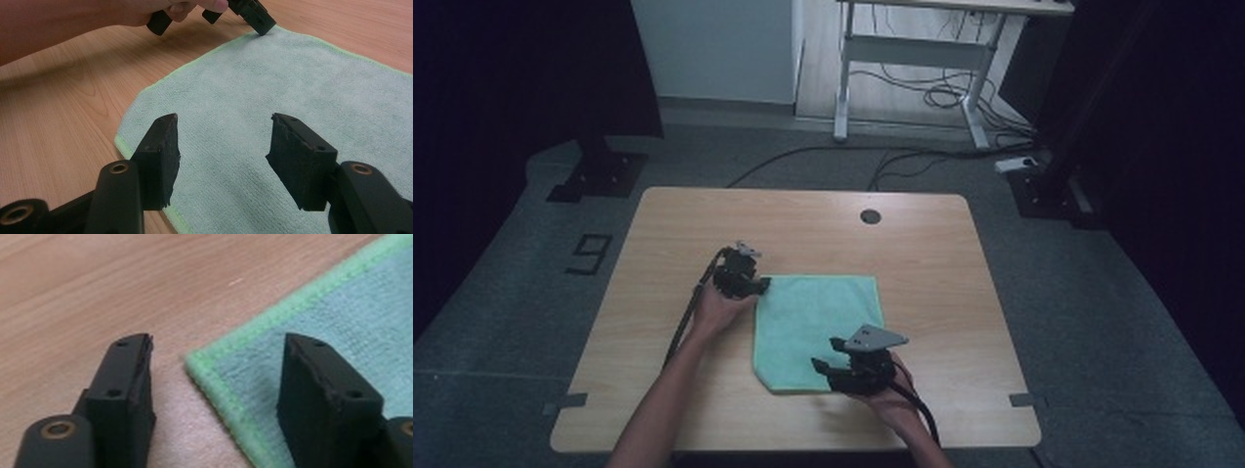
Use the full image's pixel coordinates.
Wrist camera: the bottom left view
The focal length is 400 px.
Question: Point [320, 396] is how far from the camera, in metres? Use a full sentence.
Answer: From where the picture was taken, point [320, 396] is about 0.075 m away.

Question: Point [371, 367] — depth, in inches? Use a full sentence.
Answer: Point [371, 367] sits 4.1 in from the camera.

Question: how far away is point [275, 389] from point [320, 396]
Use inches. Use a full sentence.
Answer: Between point [320, 396] and point [275, 389], the distance is 1.1 in.

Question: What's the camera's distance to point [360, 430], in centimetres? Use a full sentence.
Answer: Point [360, 430] has a depth from the camera of 7.1 cm.

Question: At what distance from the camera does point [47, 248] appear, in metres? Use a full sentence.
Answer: Measured from the camera, point [47, 248] is 0.130 m away.

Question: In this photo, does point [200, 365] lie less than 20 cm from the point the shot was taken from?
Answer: yes

